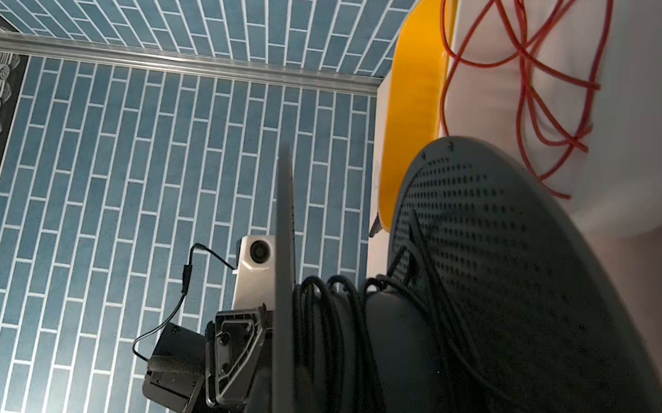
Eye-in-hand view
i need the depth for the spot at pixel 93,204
74.4 cm
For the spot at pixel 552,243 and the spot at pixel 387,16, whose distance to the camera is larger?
The spot at pixel 387,16
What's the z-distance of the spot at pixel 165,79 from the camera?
80.0 cm
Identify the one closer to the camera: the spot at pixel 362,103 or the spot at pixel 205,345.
The spot at pixel 205,345
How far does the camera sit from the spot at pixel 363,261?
83.6 cm
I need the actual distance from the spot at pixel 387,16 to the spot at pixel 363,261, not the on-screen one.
46.7 cm
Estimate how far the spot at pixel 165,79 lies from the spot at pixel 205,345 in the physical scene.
66.8 cm
